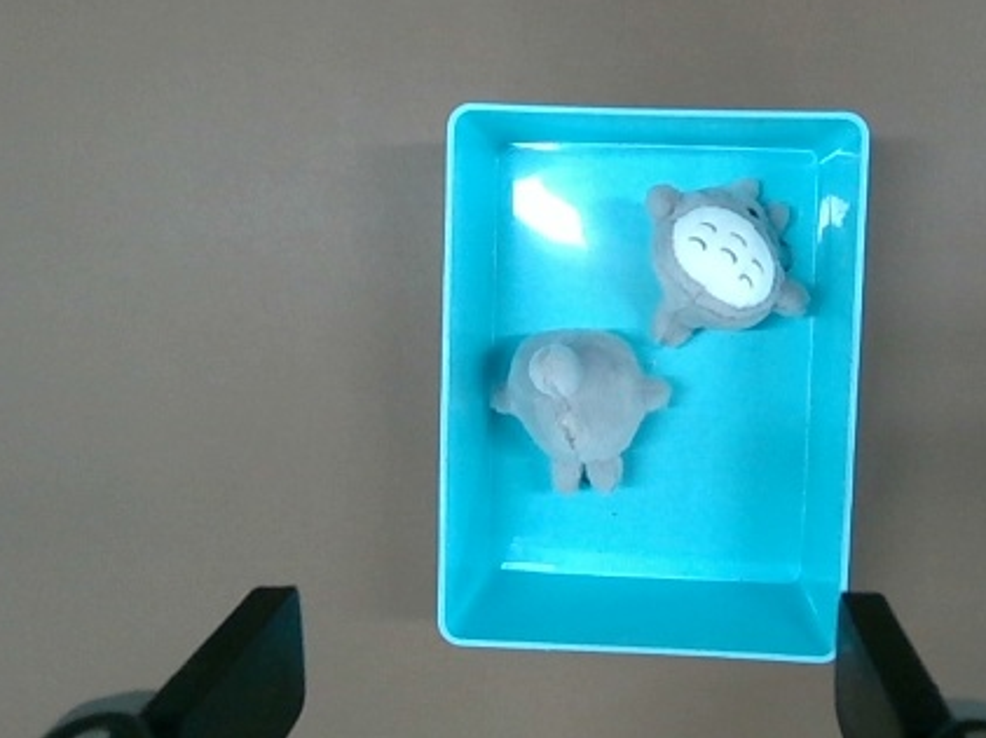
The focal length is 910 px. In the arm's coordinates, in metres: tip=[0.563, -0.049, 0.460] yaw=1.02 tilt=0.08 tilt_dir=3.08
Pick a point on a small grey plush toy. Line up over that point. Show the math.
Small grey plush toy: at (579, 390)
Spot straight below the gripper: (635, 385)
Offset right in the image ~ -0.033 m
Offset up in the image ~ 0.001 m
Image right, in the arm's axes = (cos(yaw), sin(yaw)) = (cos(1.02), sin(1.02)) = (0.523, 0.852)
Image up, in the arm's axes = (-sin(yaw), cos(yaw)) = (-0.852, 0.523)
Move = offset right * image right + offset up * image up = -0.033 * (0.523, 0.852) + 0.001 * (-0.852, 0.523) = (-0.018, -0.028) m
New position = tip + move = (0.563, -0.049) + (-0.018, -0.028) = (0.545, -0.077) m
Distance to move = sqrt((-0.018)**2 + (-0.028)**2) = 0.033 m
Already lined up (within 0.02 m)? 0.033 >= 0.02, so no
